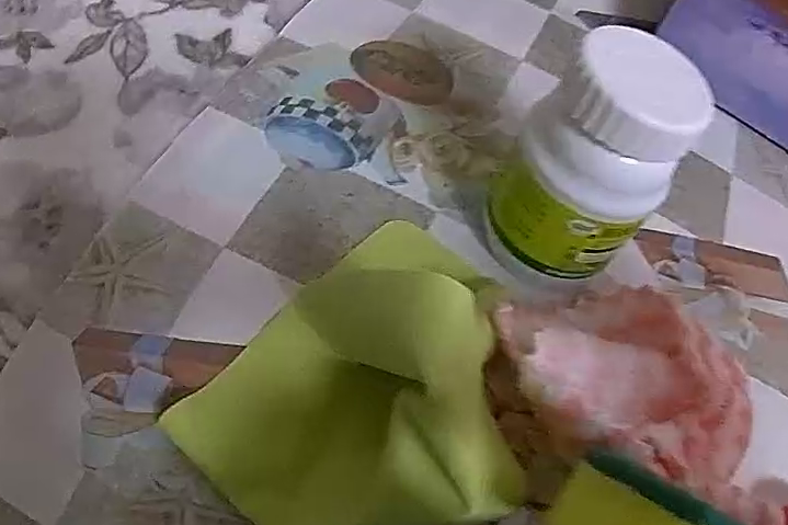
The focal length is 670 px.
- 0.13 m wide hole, the white bottle pass or not
(Y/N)
= Y
- How far is the lime cloth seen at (x=347, y=426) away from the white bottle seen at (x=604, y=145) in m? Just the number.
= 0.128
- For this image, determine the depth of the white bottle. [m] Just the number.
= 0.206
